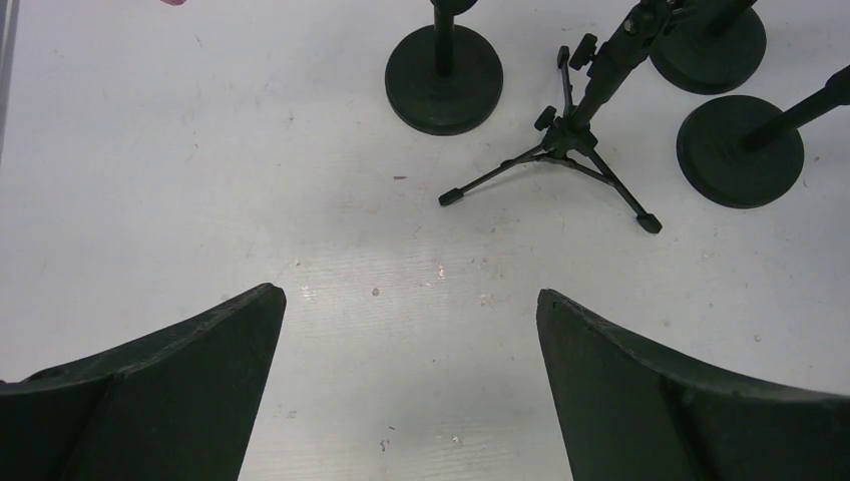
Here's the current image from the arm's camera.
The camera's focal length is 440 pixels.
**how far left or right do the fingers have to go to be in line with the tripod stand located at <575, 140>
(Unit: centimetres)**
right 12.5

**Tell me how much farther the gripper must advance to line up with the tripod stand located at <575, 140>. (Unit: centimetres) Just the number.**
20.5

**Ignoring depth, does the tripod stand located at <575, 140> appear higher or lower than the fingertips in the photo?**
higher

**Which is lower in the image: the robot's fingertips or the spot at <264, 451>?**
the spot at <264, 451>

